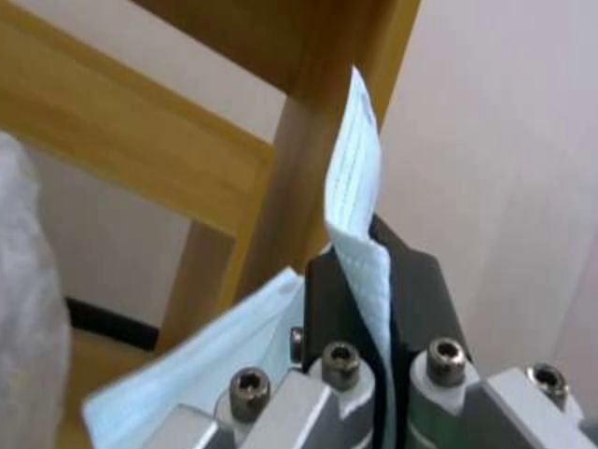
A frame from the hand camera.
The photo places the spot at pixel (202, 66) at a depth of 111cm.
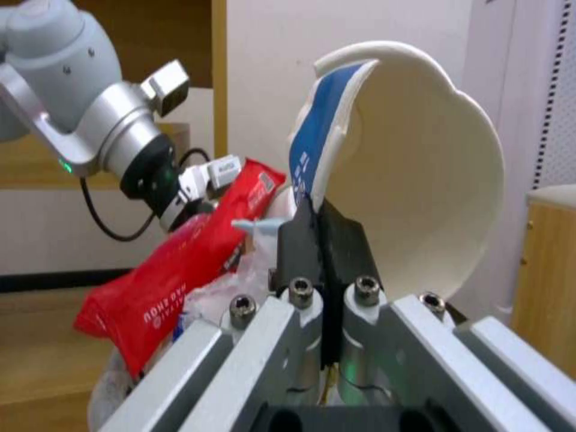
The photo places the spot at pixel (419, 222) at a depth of 20cm.
